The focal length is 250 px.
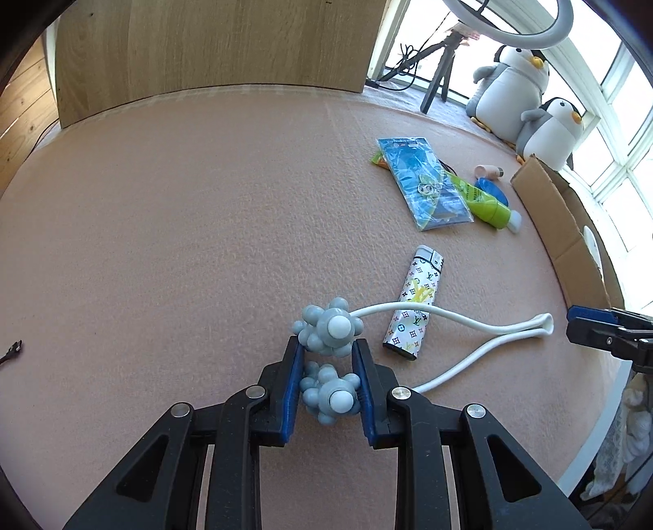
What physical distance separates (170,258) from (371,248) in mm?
135

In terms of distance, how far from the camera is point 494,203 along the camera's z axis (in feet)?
0.677

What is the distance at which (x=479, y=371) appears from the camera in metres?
0.146

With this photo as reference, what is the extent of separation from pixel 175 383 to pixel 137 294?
60 mm

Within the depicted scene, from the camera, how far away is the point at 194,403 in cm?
10.5

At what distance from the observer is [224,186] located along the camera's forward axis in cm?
17.3

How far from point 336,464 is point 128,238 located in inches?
7.70

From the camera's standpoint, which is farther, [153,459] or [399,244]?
[399,244]

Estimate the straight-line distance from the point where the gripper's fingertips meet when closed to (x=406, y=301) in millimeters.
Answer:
54

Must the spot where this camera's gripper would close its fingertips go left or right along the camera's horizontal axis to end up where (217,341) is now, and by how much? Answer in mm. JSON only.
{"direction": "left", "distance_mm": 59}

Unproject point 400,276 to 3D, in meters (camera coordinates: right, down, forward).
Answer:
(0.049, -0.001, 0.167)

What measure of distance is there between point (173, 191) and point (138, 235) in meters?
0.046

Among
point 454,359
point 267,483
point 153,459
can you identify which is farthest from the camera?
point 454,359

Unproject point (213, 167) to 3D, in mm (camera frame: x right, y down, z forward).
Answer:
(-96, -93, 181)

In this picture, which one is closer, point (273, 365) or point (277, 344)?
point (273, 365)

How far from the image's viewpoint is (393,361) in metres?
0.138

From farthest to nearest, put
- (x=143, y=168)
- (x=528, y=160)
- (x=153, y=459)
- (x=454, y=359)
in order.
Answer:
(x=528, y=160) → (x=143, y=168) → (x=454, y=359) → (x=153, y=459)

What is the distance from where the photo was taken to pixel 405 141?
222 mm

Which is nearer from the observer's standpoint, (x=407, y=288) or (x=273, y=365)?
(x=273, y=365)

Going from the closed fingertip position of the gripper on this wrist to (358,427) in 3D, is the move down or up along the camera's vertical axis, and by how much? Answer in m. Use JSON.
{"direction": "down", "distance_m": 0.045}

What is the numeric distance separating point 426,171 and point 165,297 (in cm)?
23.5

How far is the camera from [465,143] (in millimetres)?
319

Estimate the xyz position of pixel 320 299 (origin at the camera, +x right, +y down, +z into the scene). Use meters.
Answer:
(-0.004, 0.012, 0.148)

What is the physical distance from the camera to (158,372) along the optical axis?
4.19 inches

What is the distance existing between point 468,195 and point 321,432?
0.786ft

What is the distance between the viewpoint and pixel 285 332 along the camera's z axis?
0.134 meters

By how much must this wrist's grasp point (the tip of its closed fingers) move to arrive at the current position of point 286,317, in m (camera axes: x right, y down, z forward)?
(-0.023, -0.013, 0.007)
